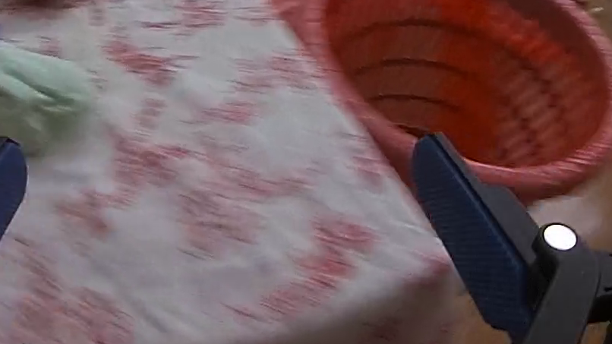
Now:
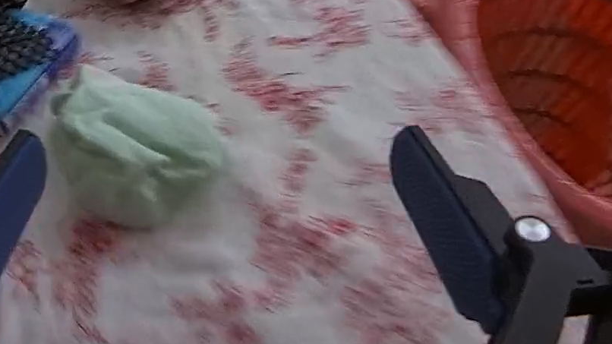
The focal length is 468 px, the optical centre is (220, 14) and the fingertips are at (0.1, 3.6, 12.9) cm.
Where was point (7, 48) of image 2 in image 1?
out of view
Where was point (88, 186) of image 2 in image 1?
out of view
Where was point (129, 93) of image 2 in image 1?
[27, 57]
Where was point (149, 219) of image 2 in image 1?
[36, 145]
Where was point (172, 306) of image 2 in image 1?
[49, 206]
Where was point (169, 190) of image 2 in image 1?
[51, 123]
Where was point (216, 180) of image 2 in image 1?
[86, 118]
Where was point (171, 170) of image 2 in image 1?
[51, 106]
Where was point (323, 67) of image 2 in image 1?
[181, 42]
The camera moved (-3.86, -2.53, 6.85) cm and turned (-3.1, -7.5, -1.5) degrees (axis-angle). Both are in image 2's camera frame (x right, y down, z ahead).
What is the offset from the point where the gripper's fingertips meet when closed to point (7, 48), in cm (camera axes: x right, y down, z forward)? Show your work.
Match in image 1: out of view, so can't triangulate
Estimated depth ~ 21.9 cm
Right of the camera ~ -10.8 cm
Down from the camera ~ 1.7 cm
From the fingertips = (right, down, depth) - fingertips = (-10.8, 1.7, 21.9) - (0.1, 3.6, 12.9) = (-10.9, -1.9, 9.0) cm
Would the fingertips close on that exact spot? no
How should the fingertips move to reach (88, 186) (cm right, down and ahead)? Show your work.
Match in image 1: out of view, so can't triangulate
Estimated depth ~ 16.2 cm
Right of the camera ~ -5.0 cm
Down from the camera ~ 6.4 cm
From the fingertips = (right, down, depth) - fingertips = (-5.0, 6.4, 16.2) - (0.1, 3.6, 12.9) = (-5.1, 2.8, 3.3) cm
Would the fingertips close on that exact spot? no
